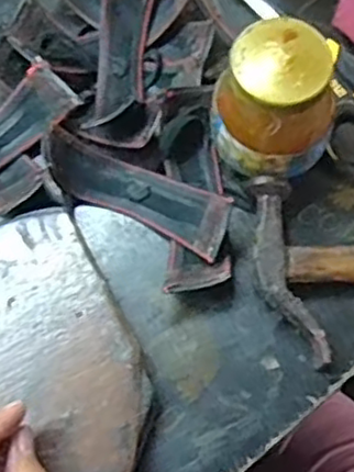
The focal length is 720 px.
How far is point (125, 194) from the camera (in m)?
0.417
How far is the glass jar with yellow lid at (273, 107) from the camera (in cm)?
41.5
